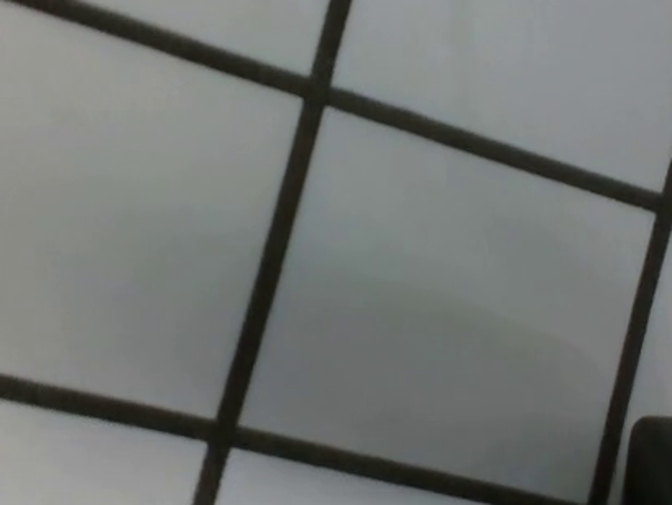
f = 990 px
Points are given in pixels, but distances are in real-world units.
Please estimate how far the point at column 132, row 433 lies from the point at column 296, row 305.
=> 0.026 metres or so.
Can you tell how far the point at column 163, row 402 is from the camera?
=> That's 0.122 metres.
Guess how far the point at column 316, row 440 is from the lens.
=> Approximately 0.128 metres.
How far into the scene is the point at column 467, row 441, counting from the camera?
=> The camera is 0.135 metres from the point at column 467, row 441.
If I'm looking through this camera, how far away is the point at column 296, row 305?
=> Close to 0.128 metres.
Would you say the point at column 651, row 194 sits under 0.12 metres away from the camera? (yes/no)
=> no
